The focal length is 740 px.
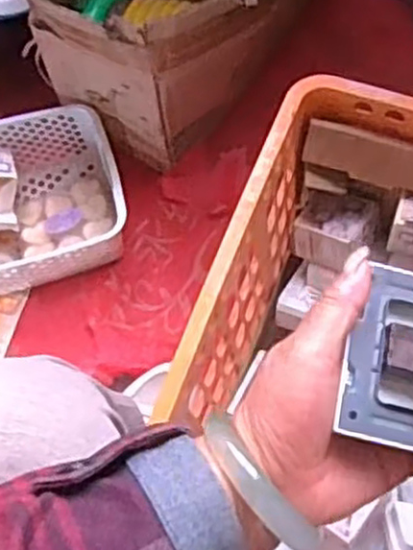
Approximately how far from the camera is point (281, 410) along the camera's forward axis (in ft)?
1.079

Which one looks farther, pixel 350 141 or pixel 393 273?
pixel 350 141

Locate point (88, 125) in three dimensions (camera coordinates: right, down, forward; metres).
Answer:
(-0.144, -0.184, 0.910)

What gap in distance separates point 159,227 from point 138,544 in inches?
25.58

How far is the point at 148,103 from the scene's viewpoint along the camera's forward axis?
0.837 meters

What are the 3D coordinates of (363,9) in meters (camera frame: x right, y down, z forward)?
(0.225, -0.381, 1.032)

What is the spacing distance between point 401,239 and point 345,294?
393 millimetres

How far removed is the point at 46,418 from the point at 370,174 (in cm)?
43.3

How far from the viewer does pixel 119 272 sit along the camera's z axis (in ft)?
3.021

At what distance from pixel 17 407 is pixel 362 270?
0.181 m

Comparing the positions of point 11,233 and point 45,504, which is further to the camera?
point 11,233

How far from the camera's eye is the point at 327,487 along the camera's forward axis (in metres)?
0.341

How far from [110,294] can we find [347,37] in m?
0.505

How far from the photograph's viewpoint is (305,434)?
1.078 feet

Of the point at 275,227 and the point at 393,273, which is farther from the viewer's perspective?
the point at 275,227

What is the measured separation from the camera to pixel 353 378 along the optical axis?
1.121 feet

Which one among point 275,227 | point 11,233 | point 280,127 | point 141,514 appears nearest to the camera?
point 141,514

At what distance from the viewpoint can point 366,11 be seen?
103.3 centimetres

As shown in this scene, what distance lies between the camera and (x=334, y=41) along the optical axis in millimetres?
1052

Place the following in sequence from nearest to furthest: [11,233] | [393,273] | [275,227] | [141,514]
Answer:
[141,514], [393,273], [275,227], [11,233]

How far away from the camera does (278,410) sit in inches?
12.98

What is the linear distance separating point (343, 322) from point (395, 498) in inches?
18.24

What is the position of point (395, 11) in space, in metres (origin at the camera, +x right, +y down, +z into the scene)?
(0.269, -0.375, 1.026)
